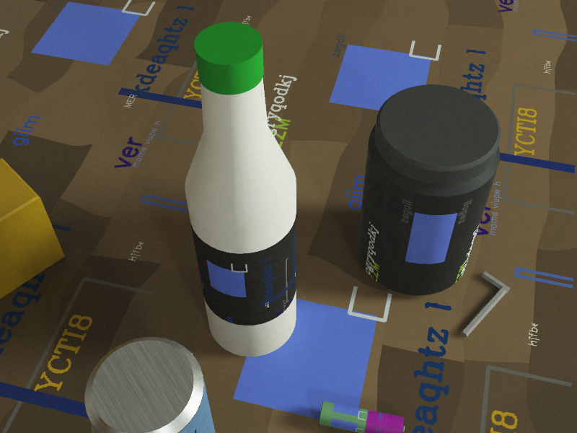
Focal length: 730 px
The depth of the jar at (426, 187) is four hundred twenty-four millimetres.
The distance between the lens and the bottle at (241, 199) is three hundred sixty-seven millimetres.
The camera is separated from the battery at (359, 419) by four hundred forty millimetres.
The camera sees the hex key at (487, 305) at a depth of five hundred one millimetres.
